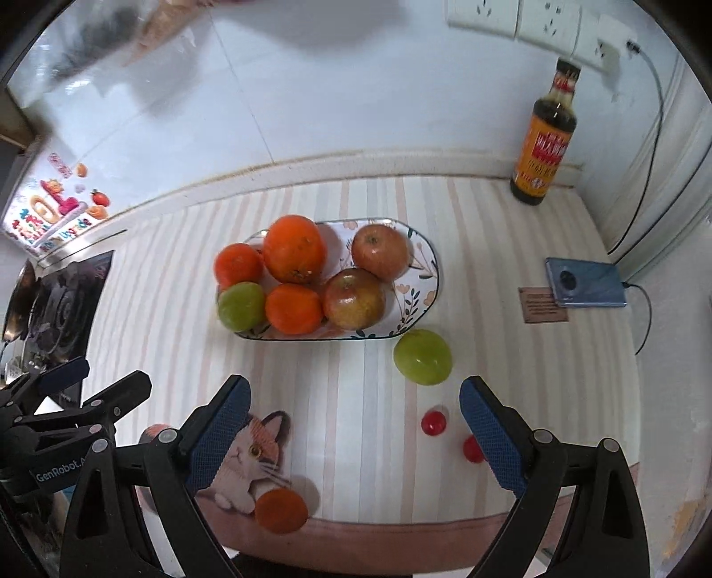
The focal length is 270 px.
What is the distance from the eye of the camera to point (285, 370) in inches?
12.11

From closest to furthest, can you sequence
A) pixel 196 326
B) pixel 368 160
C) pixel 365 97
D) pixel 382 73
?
1. pixel 382 73
2. pixel 365 97
3. pixel 196 326
4. pixel 368 160

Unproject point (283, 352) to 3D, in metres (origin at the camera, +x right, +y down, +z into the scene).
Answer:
(-0.084, 0.059, 0.316)

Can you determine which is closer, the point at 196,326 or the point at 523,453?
the point at 523,453

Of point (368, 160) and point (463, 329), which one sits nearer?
point (463, 329)

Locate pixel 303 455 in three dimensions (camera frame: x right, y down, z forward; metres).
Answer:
(-0.056, 0.167, 0.267)

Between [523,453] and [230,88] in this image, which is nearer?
[523,453]

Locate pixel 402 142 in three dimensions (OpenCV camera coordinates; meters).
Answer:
(0.073, -0.240, 0.358)

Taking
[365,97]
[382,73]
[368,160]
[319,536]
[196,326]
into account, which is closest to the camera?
[319,536]

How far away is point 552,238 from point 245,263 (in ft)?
1.419

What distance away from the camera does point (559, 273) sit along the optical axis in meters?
0.300

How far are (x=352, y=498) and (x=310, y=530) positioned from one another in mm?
68

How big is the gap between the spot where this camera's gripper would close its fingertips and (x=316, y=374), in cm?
18.3

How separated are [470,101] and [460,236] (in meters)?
0.197

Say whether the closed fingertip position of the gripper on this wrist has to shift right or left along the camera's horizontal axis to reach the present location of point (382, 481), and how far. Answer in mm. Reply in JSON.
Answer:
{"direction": "right", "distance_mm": 28}

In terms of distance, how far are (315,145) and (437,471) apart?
1.502ft

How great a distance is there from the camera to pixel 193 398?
12.06 inches

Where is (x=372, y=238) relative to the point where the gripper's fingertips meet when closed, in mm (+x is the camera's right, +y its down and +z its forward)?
(17, -104, 152)

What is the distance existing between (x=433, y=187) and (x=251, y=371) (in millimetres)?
366

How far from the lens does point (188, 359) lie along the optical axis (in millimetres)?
329

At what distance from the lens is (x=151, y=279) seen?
39.9cm

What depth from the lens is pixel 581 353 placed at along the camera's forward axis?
262 millimetres

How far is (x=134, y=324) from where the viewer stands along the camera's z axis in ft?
1.205

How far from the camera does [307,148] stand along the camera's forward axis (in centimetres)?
37.2

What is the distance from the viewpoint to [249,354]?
0.321 metres

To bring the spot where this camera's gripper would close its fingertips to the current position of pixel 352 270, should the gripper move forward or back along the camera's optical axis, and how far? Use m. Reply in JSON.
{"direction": "forward", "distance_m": 0.150}

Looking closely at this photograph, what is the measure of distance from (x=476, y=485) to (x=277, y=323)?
0.912ft
